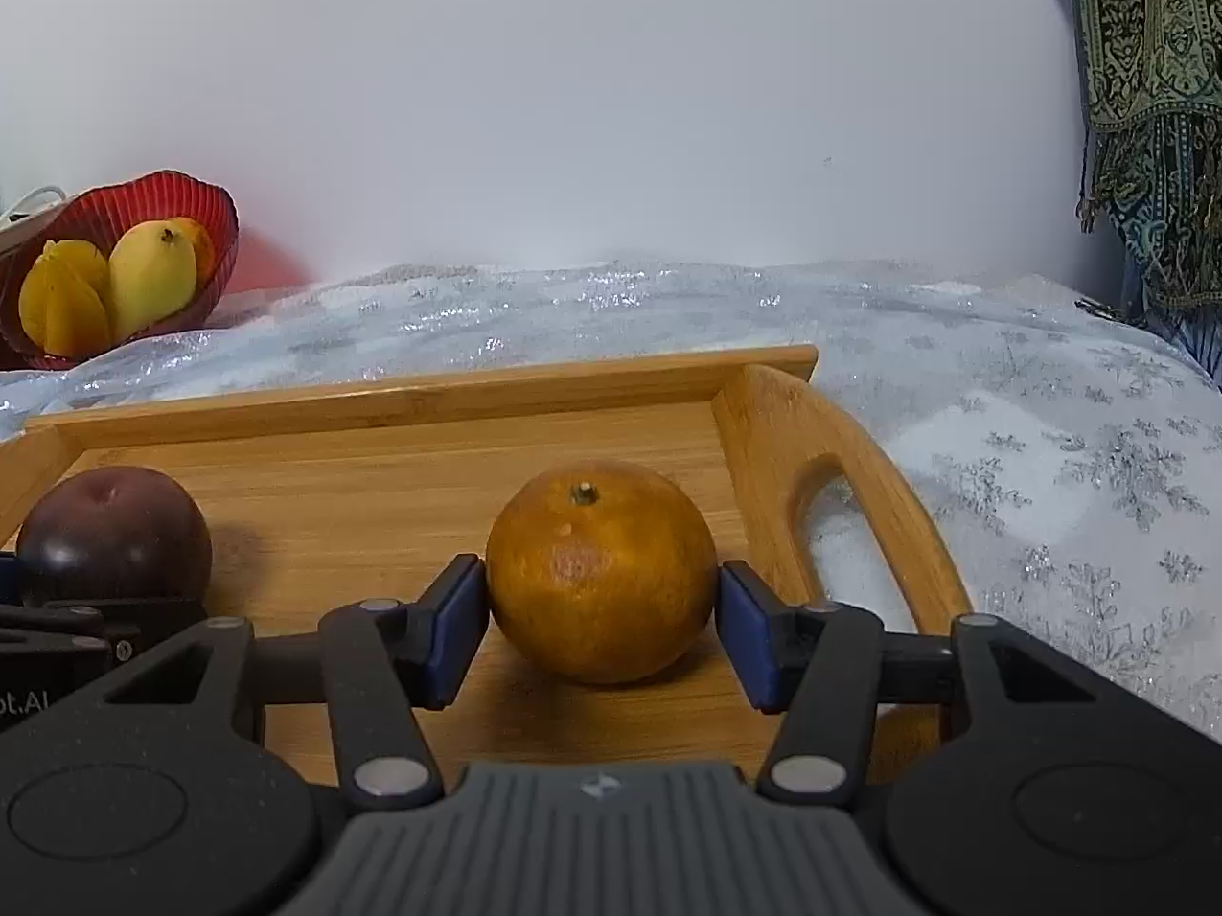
(1) Does the round orange citrus stretch wider than 2.5 in?
Solution: no
(2) Give me the range from the camera to the round orange citrus. Round it.
Solution: Estimated at 6 in.
